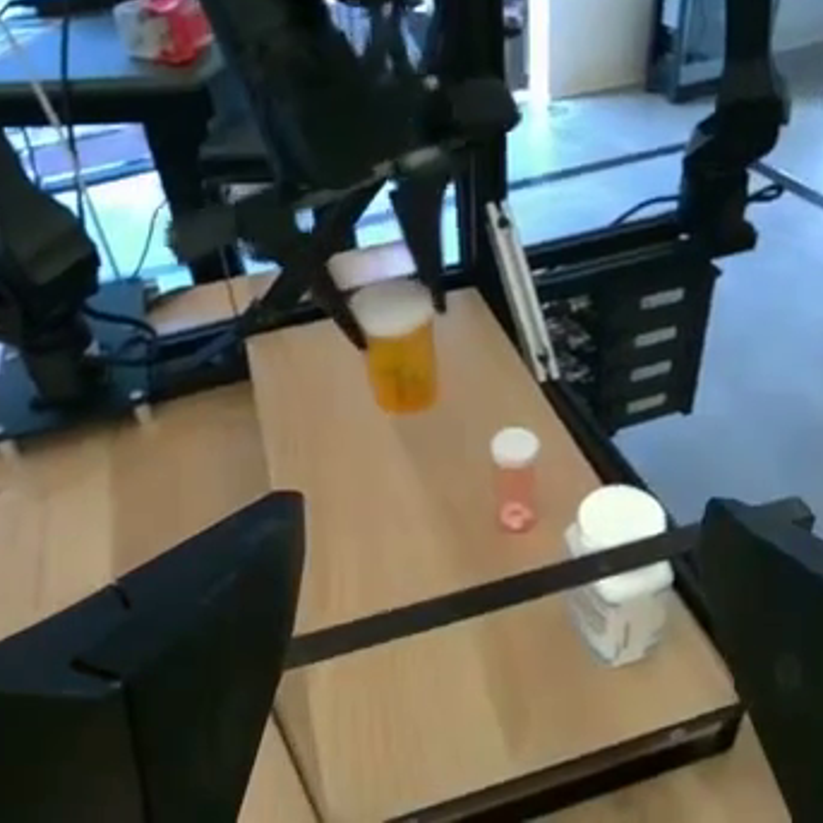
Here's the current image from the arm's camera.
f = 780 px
Which gripper side, left or right, should face the small white bottle at (622, 514) for a sideways push, as the camera sees it?
right
If the gripper moves left in the camera's view, relative to the small white bottle at (622, 514) is it heading away from it or toward it?
away from it
